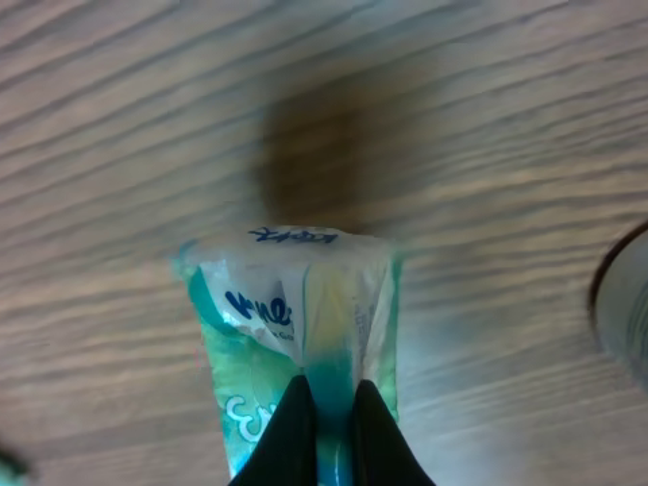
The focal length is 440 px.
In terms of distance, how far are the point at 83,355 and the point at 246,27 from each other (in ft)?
0.464

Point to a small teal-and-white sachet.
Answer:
(292, 317)

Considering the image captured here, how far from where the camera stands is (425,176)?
0.146m

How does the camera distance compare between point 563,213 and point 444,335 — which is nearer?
point 563,213

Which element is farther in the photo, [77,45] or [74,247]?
[74,247]

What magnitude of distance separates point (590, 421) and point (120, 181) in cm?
21.2

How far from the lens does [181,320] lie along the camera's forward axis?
17.2cm

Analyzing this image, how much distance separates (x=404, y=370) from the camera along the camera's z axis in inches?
6.94

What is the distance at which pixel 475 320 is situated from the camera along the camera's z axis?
6.53 inches

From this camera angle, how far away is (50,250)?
0.163m

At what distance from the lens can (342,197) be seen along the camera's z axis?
0.493 ft

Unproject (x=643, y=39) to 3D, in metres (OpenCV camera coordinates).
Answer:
(0.098, -0.062, 0.126)

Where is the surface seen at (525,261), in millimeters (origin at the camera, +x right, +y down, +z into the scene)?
(74, 7, 156)

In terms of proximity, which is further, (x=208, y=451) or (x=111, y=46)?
(x=208, y=451)

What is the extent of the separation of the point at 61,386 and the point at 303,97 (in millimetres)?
156

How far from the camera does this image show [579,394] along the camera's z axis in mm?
177

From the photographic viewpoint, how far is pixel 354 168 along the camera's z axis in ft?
0.479

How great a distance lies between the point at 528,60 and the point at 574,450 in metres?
0.168
